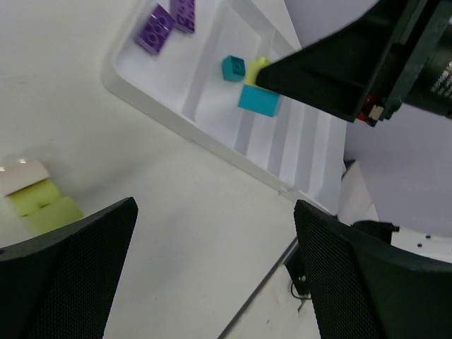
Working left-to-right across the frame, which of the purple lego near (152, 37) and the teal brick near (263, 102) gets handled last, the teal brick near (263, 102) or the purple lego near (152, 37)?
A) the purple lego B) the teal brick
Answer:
B)
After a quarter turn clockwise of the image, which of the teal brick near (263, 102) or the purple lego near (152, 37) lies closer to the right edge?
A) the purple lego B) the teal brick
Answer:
A)
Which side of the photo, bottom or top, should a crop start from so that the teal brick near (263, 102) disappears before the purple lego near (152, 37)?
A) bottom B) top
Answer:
A)
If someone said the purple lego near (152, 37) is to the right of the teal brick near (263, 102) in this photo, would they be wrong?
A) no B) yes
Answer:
B)
